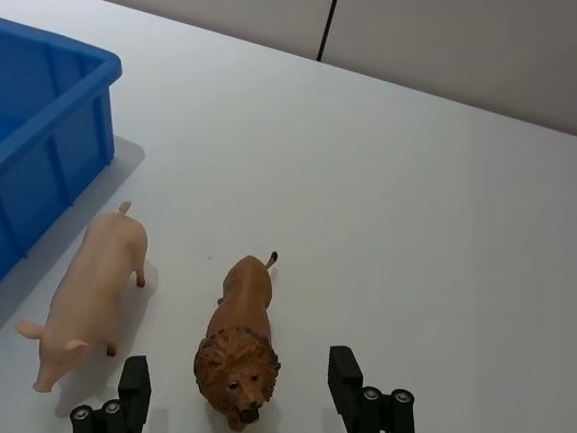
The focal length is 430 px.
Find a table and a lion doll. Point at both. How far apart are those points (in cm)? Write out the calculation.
Table: at (425, 210), depth: about 31.4 cm
Lion doll: at (239, 330), depth: about 16.8 cm
Gap in the image plane: about 15.4 cm
Depth gap = 31.4 - 16.8 = 14.6 cm
Straight-line distance = sqrt(gap in the image plane^2 + depth gap^2) = sqrt(15.4^2 + 14.6^2) = 21.2 cm
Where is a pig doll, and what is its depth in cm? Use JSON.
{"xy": [92, 292], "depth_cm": 18.6}
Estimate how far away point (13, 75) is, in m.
0.297
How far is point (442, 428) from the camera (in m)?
0.213
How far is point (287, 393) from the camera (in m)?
0.217
